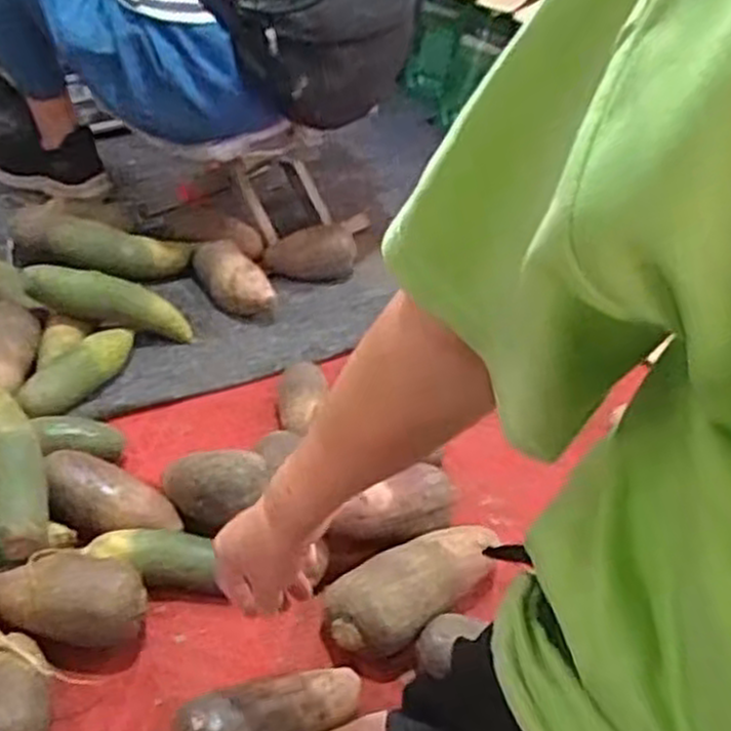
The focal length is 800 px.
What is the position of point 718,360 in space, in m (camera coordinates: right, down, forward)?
(0.083, 0.002, 0.215)

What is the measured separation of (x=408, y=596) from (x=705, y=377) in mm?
533

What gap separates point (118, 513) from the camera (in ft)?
2.487

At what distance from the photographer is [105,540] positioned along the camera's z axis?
728mm

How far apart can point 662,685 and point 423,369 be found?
0.189 metres

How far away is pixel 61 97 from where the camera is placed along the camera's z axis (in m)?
1.236

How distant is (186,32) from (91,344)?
364mm

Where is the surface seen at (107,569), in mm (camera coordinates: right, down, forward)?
(-237, 188, 685)

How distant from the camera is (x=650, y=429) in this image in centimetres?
32.3

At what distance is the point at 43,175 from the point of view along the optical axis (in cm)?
130.0

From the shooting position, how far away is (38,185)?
50.43 inches

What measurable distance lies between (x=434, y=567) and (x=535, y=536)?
39.1cm

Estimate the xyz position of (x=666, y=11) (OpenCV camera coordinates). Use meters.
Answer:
(0.061, -0.071, 0.202)

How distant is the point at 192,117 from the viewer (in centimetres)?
107.0

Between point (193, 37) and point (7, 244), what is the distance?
16.33 inches

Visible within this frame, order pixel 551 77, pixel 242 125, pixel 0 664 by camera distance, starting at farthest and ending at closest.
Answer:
1. pixel 242 125
2. pixel 0 664
3. pixel 551 77

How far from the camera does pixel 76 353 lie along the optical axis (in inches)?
36.51

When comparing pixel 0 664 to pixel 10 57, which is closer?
pixel 0 664

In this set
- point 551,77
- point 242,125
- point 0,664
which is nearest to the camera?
point 551,77

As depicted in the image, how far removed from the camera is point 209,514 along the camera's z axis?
74.4 centimetres

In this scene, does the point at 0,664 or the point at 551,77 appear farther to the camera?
the point at 0,664

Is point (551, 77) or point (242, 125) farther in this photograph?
point (242, 125)

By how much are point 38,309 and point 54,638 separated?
1.550 feet
